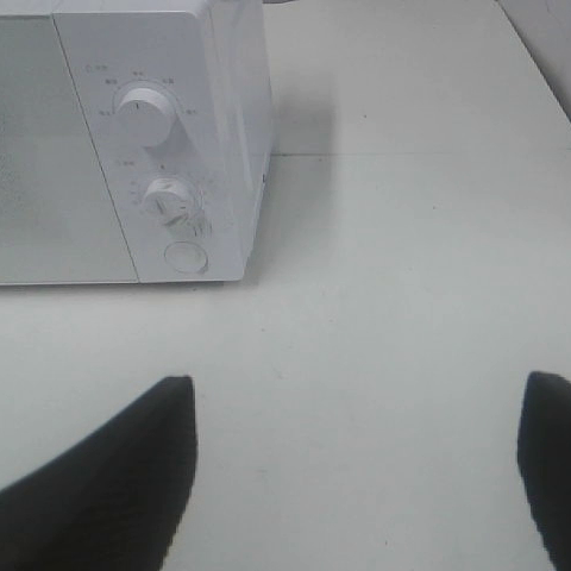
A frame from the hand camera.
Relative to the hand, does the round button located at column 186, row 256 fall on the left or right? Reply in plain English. From what I can see, left.
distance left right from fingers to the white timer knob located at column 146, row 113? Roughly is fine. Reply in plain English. Best guess: 14 centimetres left.
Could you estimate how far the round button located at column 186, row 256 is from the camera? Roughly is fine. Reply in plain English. I'd estimate 51 centimetres.
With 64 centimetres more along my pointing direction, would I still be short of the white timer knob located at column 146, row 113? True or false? False
